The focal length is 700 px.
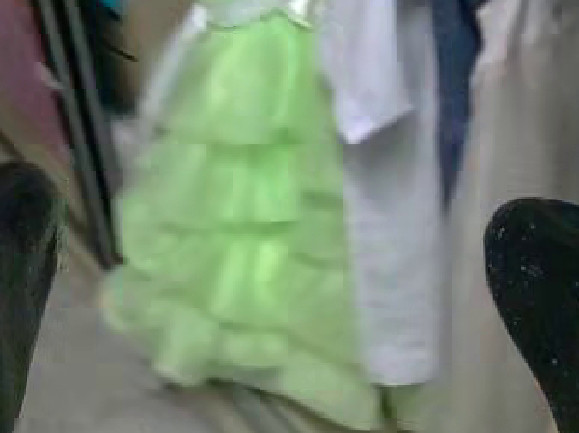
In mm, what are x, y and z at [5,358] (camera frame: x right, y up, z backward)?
(-32, -16, -78)

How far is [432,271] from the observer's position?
0.618 meters

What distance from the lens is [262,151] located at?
2.455 feet

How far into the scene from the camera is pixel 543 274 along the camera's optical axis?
0.091 meters

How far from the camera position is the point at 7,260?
0.076m

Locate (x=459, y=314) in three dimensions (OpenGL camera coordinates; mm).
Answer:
(142, -81, -602)

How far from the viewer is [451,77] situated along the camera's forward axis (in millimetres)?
522

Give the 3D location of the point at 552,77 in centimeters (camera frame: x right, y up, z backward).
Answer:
(19.0, 10.1, -51.3)

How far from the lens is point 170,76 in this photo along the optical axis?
80.8 centimetres

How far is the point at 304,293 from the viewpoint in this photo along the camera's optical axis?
2.449 feet

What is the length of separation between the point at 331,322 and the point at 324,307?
0.055ft

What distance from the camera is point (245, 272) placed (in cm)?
79.4

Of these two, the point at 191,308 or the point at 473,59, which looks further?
the point at 191,308

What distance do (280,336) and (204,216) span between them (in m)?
0.158

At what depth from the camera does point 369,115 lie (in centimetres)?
52.6

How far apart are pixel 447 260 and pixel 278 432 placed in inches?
16.97

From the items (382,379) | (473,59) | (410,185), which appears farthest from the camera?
(382,379)

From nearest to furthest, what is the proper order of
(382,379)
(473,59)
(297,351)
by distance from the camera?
(473,59) → (382,379) → (297,351)

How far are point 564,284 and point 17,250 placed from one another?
0.065 metres

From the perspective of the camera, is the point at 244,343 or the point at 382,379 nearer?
the point at 382,379

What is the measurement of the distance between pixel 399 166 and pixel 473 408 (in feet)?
0.767

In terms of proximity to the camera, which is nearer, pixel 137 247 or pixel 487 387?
pixel 487 387

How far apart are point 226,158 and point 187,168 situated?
5.4 centimetres
